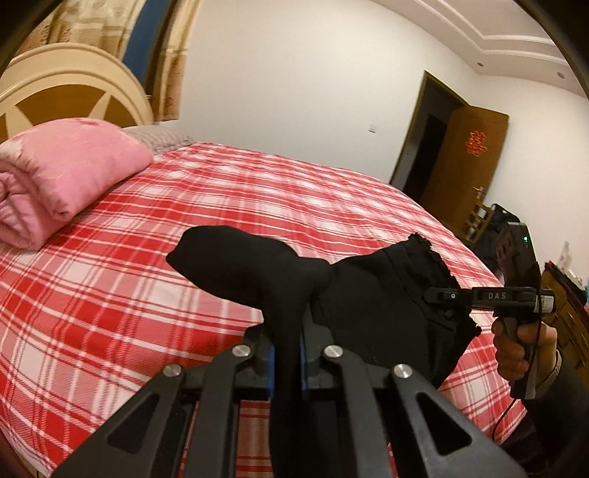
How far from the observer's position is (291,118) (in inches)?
76.17

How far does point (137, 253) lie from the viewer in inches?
12.21

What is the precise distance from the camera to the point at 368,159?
226.8 centimetres

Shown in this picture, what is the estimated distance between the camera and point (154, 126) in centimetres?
91.7

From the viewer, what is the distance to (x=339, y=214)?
0.698 m

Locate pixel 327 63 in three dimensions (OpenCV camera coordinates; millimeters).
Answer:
(388, -1846, 1615)

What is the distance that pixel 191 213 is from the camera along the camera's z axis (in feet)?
1.525

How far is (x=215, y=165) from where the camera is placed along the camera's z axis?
32.58 inches

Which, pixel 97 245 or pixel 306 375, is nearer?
pixel 306 375

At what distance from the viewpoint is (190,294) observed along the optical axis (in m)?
0.282

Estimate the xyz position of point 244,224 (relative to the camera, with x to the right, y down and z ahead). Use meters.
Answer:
(-0.096, -0.059, 0.489)

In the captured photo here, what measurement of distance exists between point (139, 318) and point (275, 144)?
7.095ft

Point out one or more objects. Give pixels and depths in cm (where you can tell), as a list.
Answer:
- pink quilt (63, 177)
- door (464, 166): 199.6 cm
- black pants (387, 305): 19.9 cm

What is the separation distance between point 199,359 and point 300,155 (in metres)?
2.252

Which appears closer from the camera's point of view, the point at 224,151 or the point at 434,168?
the point at 224,151

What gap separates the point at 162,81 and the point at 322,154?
5.556ft

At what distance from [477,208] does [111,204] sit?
3.008 metres

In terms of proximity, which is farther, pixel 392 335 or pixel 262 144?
pixel 262 144
